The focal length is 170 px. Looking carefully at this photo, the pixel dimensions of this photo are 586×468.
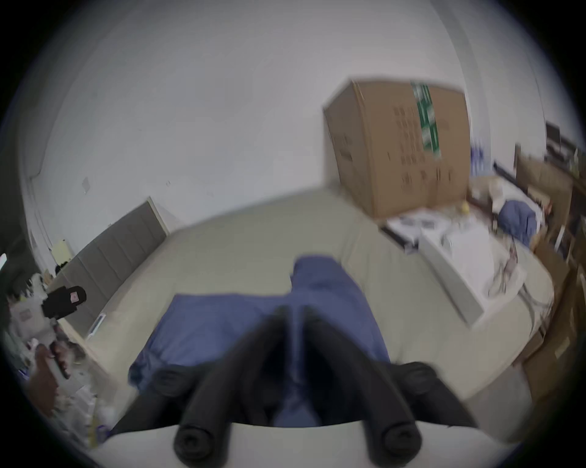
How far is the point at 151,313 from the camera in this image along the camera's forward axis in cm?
49.6

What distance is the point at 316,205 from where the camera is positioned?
0.971 metres

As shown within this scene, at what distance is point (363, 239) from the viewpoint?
0.579 m

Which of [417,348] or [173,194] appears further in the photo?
[173,194]

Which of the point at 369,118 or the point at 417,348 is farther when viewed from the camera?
the point at 369,118

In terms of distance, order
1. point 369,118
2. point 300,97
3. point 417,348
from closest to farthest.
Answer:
point 417,348 → point 369,118 → point 300,97

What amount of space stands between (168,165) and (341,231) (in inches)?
52.98

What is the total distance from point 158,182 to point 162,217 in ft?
1.077

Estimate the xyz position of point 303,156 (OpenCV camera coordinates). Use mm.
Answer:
(73, -511, 1068)

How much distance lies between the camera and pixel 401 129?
43.4cm

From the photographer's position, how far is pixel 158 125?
0.898m

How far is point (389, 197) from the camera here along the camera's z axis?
56.1cm

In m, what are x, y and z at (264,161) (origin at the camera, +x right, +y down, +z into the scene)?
(-0.187, -0.490, 1.087)

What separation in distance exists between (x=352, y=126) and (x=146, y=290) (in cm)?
123.1

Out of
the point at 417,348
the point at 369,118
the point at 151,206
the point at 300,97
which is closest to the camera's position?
the point at 417,348

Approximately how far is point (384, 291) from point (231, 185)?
1.149m

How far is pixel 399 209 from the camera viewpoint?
22.75 inches

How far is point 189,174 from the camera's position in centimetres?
111.9

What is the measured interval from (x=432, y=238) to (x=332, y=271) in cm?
30.2

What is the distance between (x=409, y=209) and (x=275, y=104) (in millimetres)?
971

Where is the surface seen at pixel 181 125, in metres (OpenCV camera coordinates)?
(-0.808, -0.795, 0.926)

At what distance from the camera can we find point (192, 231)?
127.8 centimetres
